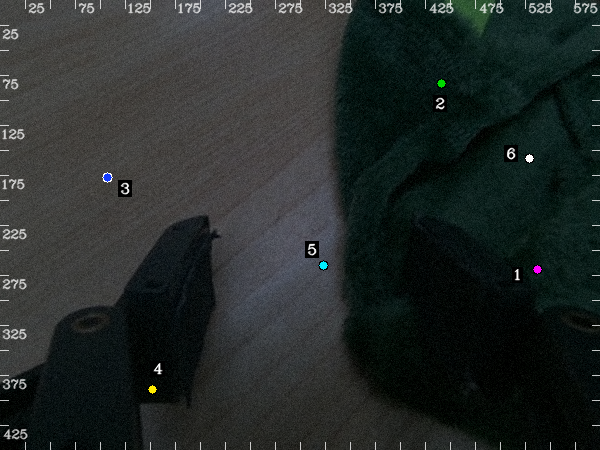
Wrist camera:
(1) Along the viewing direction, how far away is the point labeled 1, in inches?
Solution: 3.7 in.
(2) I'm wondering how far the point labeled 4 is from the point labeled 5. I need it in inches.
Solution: 2.3 in.
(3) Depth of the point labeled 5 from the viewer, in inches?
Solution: 4.5 in.
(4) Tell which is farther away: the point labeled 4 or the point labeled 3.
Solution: The point labeled 3.
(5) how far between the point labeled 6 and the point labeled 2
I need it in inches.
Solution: 1.1 in.
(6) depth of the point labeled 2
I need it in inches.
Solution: 4.1 in.
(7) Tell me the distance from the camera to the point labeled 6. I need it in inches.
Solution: 4.1 in.
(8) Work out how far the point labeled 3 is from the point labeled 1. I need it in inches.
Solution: 4.5 in.
